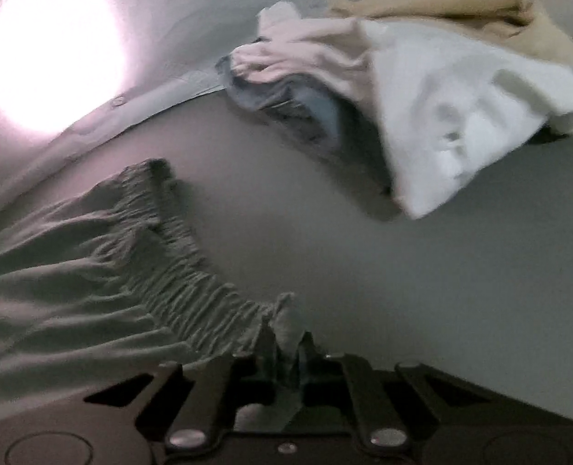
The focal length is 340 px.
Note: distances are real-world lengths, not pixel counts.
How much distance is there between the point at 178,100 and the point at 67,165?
0.22m

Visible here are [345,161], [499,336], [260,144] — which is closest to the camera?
[499,336]

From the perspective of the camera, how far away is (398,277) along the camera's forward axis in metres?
0.18

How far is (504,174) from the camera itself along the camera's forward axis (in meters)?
0.22

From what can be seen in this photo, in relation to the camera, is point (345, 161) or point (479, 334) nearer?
point (479, 334)

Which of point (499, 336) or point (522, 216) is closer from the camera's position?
point (499, 336)

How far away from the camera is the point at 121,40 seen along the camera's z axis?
0.40 metres

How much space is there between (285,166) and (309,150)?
2.7 cm

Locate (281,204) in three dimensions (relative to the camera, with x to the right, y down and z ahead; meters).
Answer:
(-0.003, -0.021, 0.253)

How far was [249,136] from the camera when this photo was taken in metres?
0.35

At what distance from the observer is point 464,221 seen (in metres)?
0.20

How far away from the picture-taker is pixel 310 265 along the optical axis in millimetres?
205

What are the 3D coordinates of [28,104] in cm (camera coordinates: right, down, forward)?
(-39.1, -20.4, 37.8)

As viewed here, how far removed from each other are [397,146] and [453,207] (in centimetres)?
8.8

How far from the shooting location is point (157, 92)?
1.598 feet

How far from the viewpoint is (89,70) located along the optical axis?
1.319 ft

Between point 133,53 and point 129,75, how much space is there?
3.7cm

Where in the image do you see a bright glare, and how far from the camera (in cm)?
(49, 57), 35.4 cm
